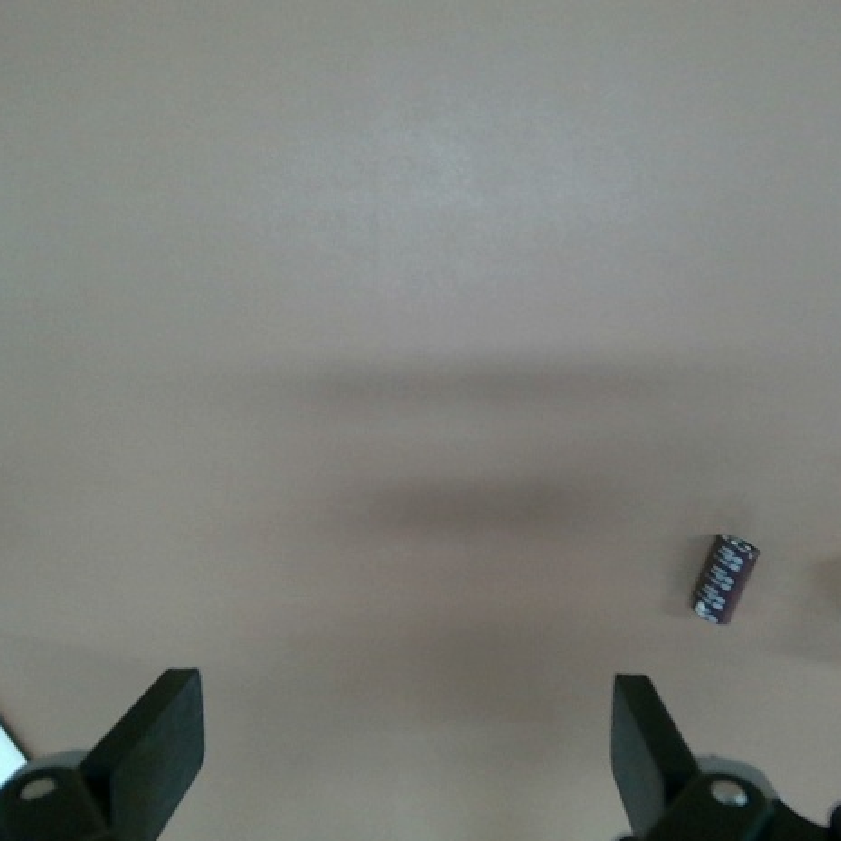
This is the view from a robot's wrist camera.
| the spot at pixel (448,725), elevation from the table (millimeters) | 0 |
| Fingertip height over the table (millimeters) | 358 |
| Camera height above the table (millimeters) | 503 |
